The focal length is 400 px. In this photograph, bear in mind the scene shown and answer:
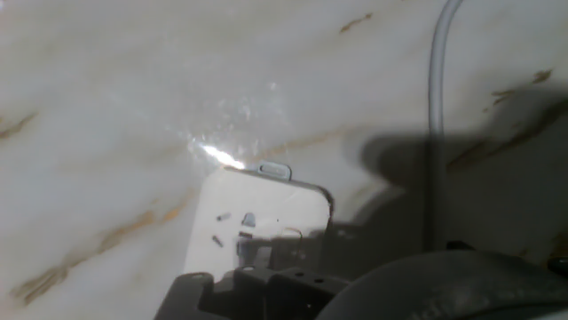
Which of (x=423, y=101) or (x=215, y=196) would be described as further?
(x=423, y=101)

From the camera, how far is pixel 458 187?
251 mm

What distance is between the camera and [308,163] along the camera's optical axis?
25.2cm

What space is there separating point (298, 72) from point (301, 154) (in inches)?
2.01

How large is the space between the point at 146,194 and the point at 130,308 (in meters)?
0.07

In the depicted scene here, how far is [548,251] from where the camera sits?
0.25 meters

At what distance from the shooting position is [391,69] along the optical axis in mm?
250

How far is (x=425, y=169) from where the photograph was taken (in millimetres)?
251

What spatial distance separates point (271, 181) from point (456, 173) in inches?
4.64

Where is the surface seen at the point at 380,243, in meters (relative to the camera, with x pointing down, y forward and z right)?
(0.051, 0.252, 0.057)

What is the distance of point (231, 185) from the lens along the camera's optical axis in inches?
8.74

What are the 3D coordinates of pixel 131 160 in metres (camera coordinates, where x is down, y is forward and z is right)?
(-0.001, 0.253, -0.099)

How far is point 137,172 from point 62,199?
0.05 meters

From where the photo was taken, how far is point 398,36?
0.819ft

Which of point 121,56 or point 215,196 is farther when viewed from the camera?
point 121,56

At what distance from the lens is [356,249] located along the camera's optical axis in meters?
0.25

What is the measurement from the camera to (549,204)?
25.1 centimetres

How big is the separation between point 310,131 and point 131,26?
5.08 inches

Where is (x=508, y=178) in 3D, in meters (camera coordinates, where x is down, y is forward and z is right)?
(0.010, 0.251, 0.136)

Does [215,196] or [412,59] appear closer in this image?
[215,196]

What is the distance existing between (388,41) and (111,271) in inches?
8.88
